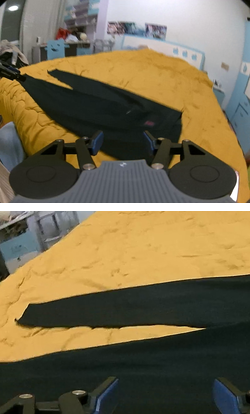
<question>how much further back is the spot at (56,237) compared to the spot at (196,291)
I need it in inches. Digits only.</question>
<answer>52.9</answer>
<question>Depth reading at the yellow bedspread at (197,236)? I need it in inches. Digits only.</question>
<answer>33.1</answer>
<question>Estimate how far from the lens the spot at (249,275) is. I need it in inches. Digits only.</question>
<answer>19.8</answer>
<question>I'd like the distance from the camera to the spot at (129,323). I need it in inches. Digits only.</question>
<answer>18.0</answer>
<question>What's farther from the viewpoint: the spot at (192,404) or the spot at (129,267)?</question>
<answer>spot at (129,267)</answer>
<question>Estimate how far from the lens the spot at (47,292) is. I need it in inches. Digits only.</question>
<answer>26.9</answer>
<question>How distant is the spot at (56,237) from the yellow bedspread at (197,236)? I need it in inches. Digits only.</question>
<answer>52.5</answer>
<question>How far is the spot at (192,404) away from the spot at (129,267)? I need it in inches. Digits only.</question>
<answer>21.1</answer>
